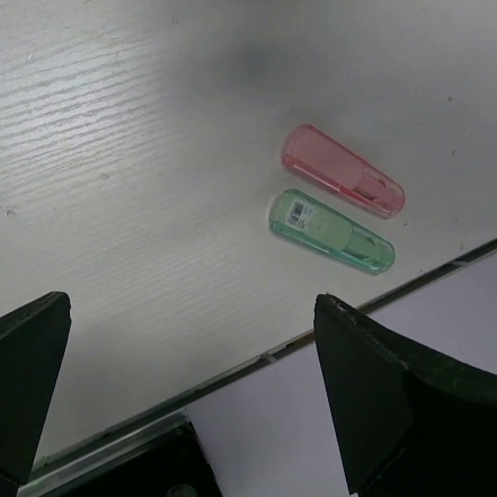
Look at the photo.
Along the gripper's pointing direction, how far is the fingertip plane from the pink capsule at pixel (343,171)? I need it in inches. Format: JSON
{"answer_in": 4.9}
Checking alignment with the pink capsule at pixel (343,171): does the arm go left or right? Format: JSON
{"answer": "right"}
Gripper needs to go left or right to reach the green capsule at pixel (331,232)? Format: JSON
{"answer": "right"}
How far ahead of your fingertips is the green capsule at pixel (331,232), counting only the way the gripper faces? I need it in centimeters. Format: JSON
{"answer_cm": 9.5}
